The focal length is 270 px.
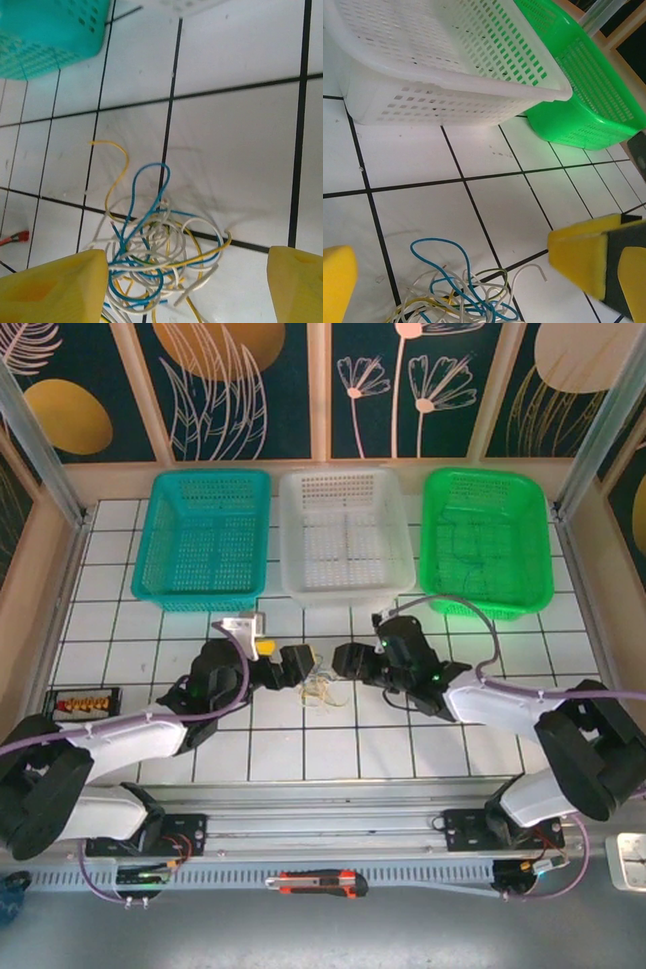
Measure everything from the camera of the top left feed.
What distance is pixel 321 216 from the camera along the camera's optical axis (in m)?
0.13

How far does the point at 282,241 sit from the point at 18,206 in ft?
1.15

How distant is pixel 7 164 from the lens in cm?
42.2

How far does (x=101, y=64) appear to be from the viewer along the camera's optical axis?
0.954 ft

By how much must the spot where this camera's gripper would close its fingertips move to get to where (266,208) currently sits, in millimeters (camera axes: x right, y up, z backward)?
(52, 8, -58)

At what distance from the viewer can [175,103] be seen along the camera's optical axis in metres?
0.21

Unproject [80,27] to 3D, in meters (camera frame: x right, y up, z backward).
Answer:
(-0.078, 0.130, -0.264)

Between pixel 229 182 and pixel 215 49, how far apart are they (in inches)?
3.89

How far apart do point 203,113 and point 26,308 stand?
0.16 metres

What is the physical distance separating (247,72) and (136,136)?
0.11 metres

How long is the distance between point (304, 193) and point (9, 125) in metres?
0.45

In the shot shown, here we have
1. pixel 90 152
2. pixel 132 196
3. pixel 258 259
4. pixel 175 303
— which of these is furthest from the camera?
pixel 90 152

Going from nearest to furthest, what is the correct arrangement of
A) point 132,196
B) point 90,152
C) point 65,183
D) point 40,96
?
point 132,196
point 90,152
point 65,183
point 40,96

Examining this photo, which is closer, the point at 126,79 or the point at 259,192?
the point at 259,192

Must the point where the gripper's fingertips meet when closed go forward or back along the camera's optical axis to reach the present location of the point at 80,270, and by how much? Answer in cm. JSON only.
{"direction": "back", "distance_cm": 1.7}

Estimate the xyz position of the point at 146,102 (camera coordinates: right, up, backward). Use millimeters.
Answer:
(-13, 51, -234)

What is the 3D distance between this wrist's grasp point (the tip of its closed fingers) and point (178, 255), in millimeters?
92

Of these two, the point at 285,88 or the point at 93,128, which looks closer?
the point at 285,88

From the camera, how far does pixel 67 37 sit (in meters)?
0.26

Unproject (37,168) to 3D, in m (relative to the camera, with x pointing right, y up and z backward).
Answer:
(-0.160, -0.009, -0.353)

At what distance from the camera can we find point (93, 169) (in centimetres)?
27.0

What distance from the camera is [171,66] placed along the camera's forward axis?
22.0cm

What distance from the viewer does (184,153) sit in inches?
7.75

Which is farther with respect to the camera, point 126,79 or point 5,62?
point 5,62

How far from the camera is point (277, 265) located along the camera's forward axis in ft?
0.27

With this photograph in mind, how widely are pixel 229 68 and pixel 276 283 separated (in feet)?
0.47

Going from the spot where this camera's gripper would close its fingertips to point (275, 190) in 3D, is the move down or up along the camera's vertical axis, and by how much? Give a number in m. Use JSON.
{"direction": "up", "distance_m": 0.019}
